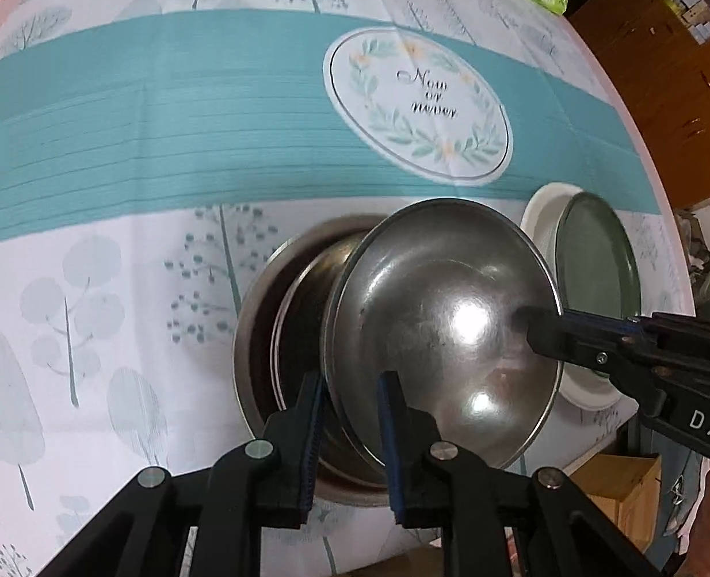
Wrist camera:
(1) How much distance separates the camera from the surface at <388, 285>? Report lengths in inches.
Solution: I'd estimate 6 in.
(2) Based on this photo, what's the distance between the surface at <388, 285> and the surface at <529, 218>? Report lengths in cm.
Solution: 20 cm
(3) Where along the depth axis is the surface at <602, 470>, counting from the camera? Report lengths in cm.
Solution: Estimated at 98 cm.
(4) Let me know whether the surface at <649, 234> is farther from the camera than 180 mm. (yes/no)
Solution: Yes
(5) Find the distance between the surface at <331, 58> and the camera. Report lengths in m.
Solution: Approximately 0.27 m.
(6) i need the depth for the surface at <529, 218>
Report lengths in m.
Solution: Roughly 0.27 m.
